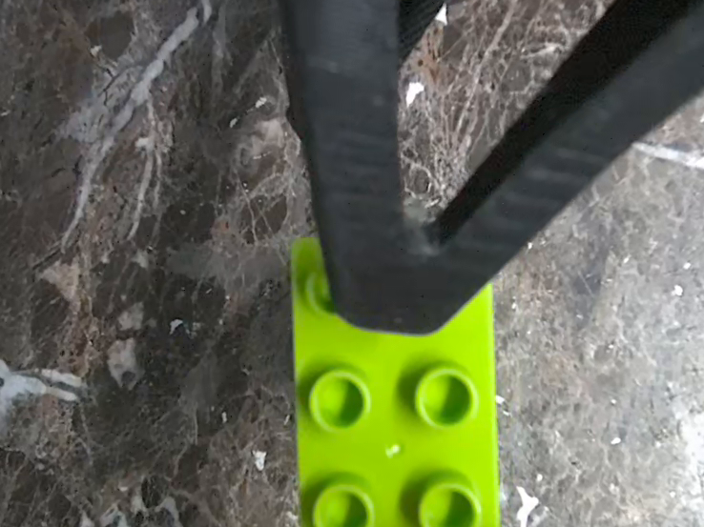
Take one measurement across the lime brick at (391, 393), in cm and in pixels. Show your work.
Actual span ≈ 3.1 cm
Edges: (296, 397), (495, 390)
Apparent span = sqrt((495 - 296)^2 + (397 - 390)^2) = 199 px
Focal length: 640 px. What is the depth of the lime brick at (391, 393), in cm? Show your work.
Depth = focal length * actual span / apparent span = 640 * 3.1 / 199 = 10.0 cm
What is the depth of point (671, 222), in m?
0.22
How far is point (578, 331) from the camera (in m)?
0.22
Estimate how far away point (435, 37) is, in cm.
22.8
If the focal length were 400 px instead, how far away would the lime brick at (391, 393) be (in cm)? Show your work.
Depth = focal length * actual span / apparent span = 400 * 3.1 / 199 = 6.2 cm
